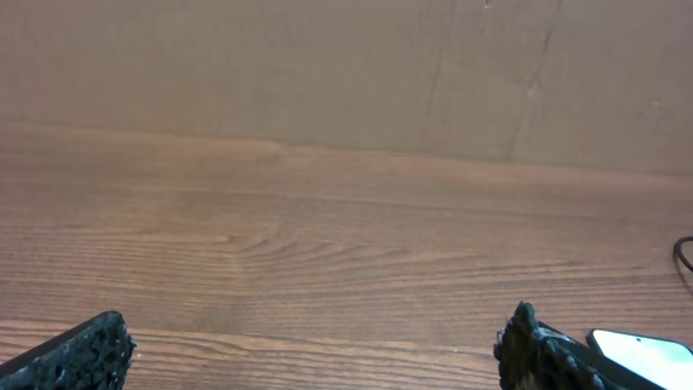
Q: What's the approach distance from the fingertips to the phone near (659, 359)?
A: Around 0.144m.
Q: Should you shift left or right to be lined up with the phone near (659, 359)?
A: Right.
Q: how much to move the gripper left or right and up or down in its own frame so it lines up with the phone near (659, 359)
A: 0.260m to the right, 0.174m down.
